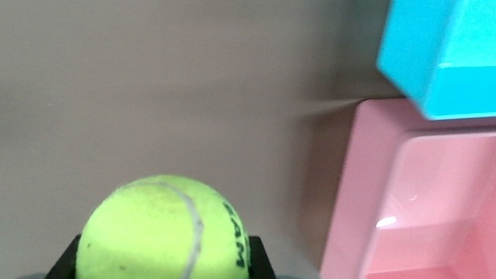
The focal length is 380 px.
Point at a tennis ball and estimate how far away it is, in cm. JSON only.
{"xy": [164, 258], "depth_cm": 11.8}
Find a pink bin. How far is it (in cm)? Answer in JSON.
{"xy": [416, 242], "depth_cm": 56.5}
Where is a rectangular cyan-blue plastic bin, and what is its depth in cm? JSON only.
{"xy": [443, 54], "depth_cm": 33.0}
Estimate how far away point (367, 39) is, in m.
0.403
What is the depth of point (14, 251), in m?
0.469
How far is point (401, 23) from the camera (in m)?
0.377
